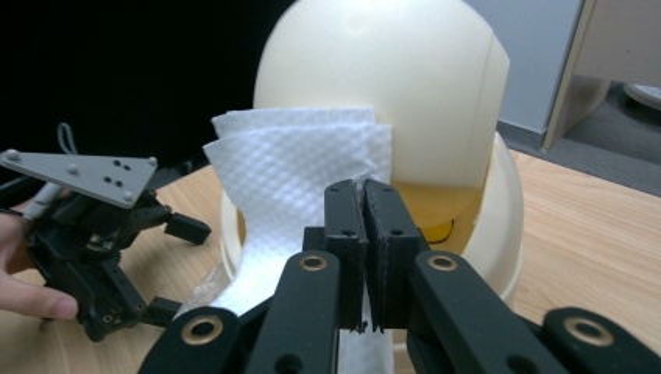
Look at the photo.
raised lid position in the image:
x=382, y=86
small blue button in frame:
no
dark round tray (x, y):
dark round tray not visible
